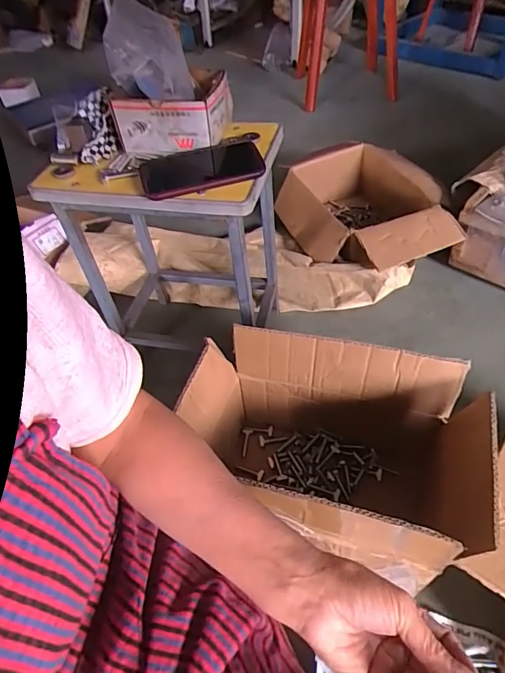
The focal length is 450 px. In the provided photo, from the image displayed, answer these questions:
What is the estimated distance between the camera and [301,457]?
801mm

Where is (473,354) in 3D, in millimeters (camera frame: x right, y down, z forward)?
(484, 39, 982)

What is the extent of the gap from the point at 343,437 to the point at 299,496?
1.033 feet

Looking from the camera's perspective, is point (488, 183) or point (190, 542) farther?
point (488, 183)

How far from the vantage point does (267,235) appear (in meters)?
0.909

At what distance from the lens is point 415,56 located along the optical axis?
2364 millimetres

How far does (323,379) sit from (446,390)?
17.7 centimetres

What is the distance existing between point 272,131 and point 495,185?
66.0cm

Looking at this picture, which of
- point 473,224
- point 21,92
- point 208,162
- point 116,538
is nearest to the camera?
point 116,538

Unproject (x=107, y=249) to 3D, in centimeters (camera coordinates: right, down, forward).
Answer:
(-33.6, -20.1, 103.7)

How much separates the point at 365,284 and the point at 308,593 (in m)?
0.843

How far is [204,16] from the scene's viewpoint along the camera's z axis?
7.372 ft

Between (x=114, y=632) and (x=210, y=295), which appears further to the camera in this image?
(x=210, y=295)

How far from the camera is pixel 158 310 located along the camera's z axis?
1.144m

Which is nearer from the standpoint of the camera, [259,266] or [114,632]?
[114,632]

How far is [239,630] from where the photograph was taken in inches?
13.53

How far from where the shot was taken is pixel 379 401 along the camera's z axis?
698mm

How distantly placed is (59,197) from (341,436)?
23.44 inches

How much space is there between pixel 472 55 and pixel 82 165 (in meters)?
2.416

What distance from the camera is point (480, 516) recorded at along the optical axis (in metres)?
0.494

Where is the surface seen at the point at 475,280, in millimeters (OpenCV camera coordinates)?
(555, -140, 1114)

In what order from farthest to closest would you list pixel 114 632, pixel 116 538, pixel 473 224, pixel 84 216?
pixel 84 216 > pixel 473 224 > pixel 116 538 > pixel 114 632

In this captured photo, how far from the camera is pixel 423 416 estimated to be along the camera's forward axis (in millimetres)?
680
